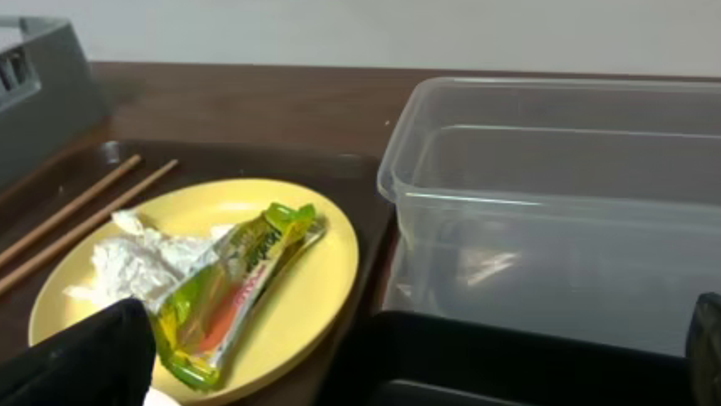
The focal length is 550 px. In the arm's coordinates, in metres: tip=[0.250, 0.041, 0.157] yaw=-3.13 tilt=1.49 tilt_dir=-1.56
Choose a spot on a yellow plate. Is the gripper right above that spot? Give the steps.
Yellow plate: pixel (297, 314)
Spot straight below the gripper: below the picture
Error right in the picture ≈ -0.077 m
Error up in the picture ≈ 0.161 m
Picture right, in the arm's axes = (cos(yaw), sin(yaw)) = (cos(-3.13), sin(-3.13)) = (-1.000, -0.012)
Picture up, in the arm's axes = (-sin(yaw), cos(yaw)) = (0.012, -1.000)
Move = error right × picture right + error up × picture up = -0.077 × (-1.000, -0.012) + 0.161 × (0.012, -1.000) = (0.079, -0.160) m
Target = tip + move = (0.250, 0.041) + (0.079, -0.160) = (0.329, -0.119) m
Distance to move = √(0.079² + (-0.160)²) = 0.178 m
Lined up (within 0.02 m)? 0.178 ≥ 0.02, so no
